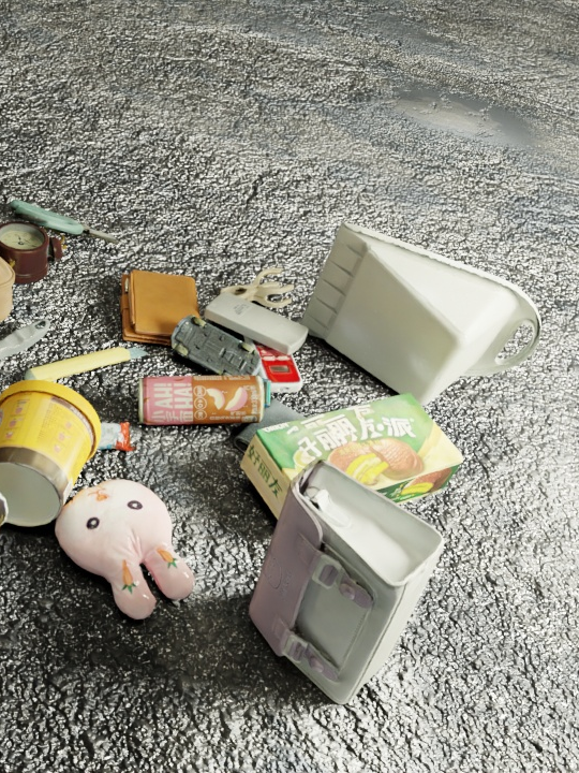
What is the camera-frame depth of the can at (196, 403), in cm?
116.8
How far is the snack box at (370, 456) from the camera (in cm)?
112.8
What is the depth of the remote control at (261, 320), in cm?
130.8
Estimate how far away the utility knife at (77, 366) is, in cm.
122.5
